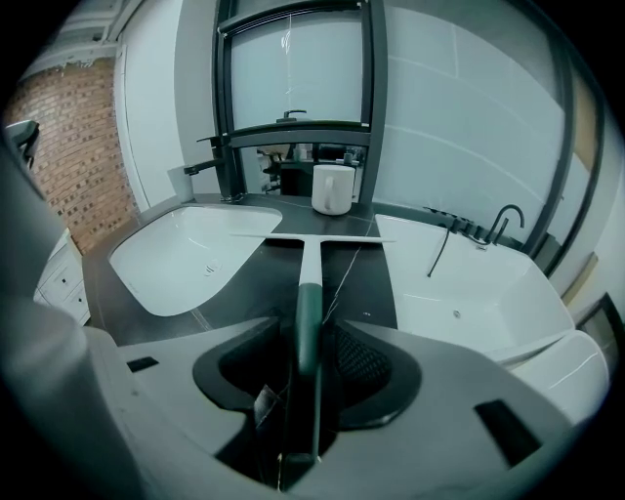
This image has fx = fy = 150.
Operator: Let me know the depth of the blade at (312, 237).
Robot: 19cm.
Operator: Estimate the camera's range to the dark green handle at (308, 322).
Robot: 9cm.
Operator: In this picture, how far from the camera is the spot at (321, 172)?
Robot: 25cm.
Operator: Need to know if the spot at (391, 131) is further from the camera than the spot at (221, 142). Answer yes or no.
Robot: Yes.
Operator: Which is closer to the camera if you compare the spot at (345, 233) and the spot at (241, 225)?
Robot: The spot at (345, 233).
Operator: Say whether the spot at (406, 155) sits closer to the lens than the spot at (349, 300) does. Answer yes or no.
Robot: No.
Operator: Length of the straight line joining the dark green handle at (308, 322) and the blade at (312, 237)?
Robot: 11cm.
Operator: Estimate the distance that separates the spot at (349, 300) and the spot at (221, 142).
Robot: 44cm.
